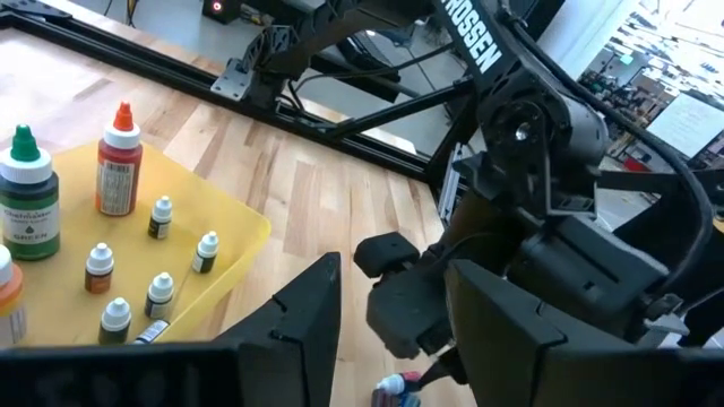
If you rotated this photo by 180 degrees, would the white-capped vial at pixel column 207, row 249 be the lower of the two, compared with the dark food coloring bottle at pixel column 28, row 180? Answer: no
If I stand where the camera is, which way do I move my hand to go from the dark food coloring bottle at pixel column 28, row 180 to the white-capped vial, left or right? Answer: right
Going from the bottom of the image toward the top, which do you get to later: the dark food coloring bottle at pixel column 28, row 180 or the white-capped vial? Answer: the dark food coloring bottle
If a tool sweeps the dark food coloring bottle at pixel column 28, row 180 leftward in the camera image, does the dark food coloring bottle at pixel column 28, row 180 get closer to the white-capped vial? Answer: no
